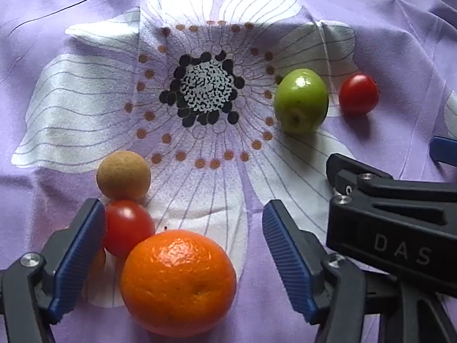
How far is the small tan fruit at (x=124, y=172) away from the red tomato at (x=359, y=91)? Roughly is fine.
Approximately 15 centimeters

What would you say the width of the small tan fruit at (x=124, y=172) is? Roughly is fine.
Approximately 3 centimeters

